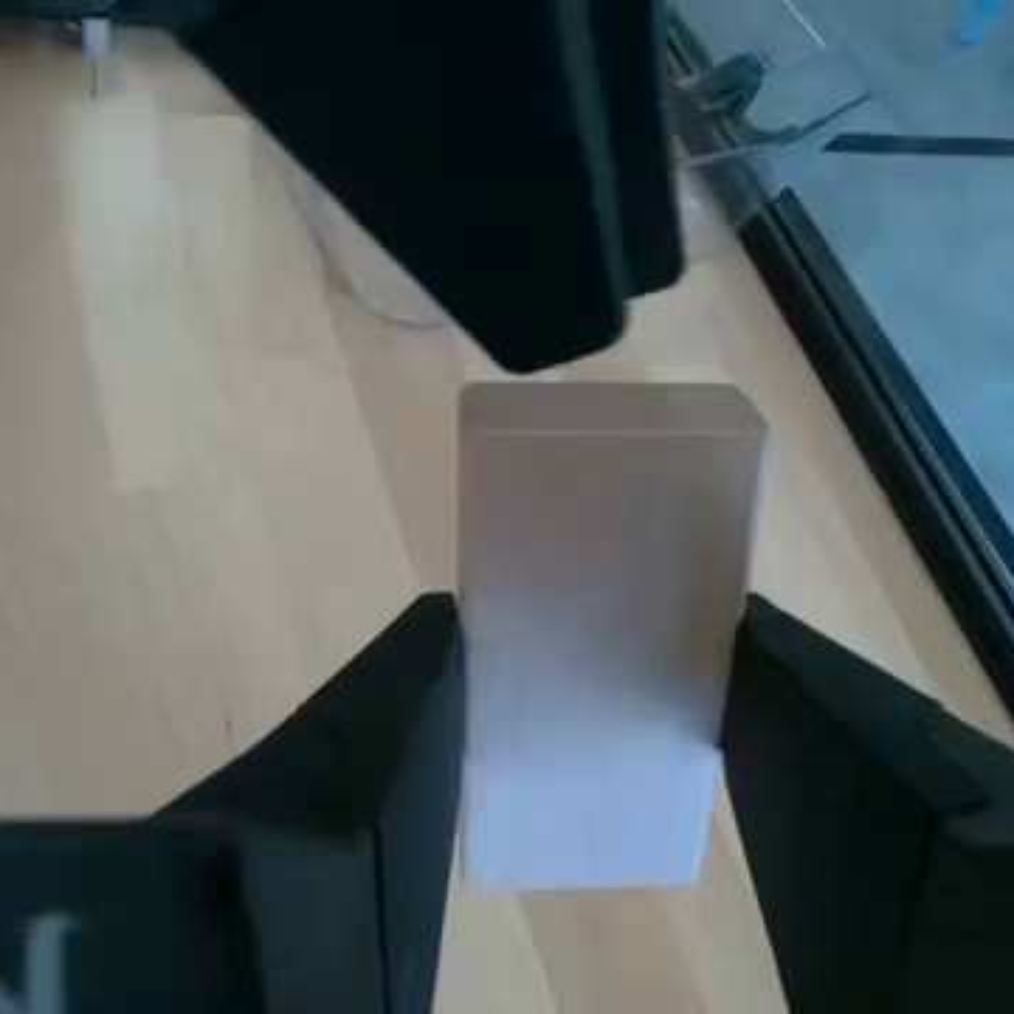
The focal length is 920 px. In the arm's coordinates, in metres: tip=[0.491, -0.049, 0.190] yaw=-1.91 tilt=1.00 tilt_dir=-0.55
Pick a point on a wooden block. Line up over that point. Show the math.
Wooden block: at (604, 626)
Going straight down, the gripper lands at: (573, 661)
Error right in the image ≈ -0.002 m
Error up in the image ≈ -0.002 m
Image right, in the arm's axes = (cos(yaw), sin(yaw)) = (cos(-1.91), sin(-1.91)) = (-0.333, -0.943)
Image up, in the arm's axes = (-sin(yaw), cos(yaw)) = (0.943, -0.333)
Move = error right × image right + error up × image up = -0.002 × (-0.333, -0.943) + (-0.002) × (0.943, -0.333) = (-0.001, 0.003) m
Target = tip + move = (0.491, -0.049) + (-0.001, 0.003) = (0.490, -0.046) m
Distance to move = √((-0.001)² + 0.003²) = 0.003 m
Lined up before moving (within 0.02 m)? 0.003 < 0.02, so yes
